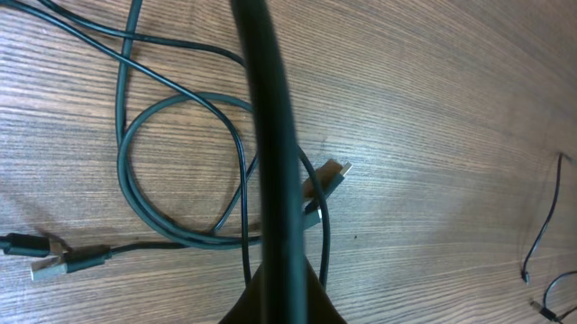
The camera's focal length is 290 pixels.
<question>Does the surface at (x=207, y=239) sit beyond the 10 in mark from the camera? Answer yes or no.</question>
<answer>no</answer>
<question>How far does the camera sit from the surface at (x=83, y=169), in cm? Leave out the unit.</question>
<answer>15.1</answer>
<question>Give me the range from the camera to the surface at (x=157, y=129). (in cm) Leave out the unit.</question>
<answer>16.5</answer>
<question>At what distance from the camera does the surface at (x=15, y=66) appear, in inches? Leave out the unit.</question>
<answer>5.2</answer>
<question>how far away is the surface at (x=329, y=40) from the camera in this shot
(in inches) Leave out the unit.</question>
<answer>8.3</answer>
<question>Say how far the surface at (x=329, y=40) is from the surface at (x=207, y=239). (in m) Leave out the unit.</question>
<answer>0.162</answer>
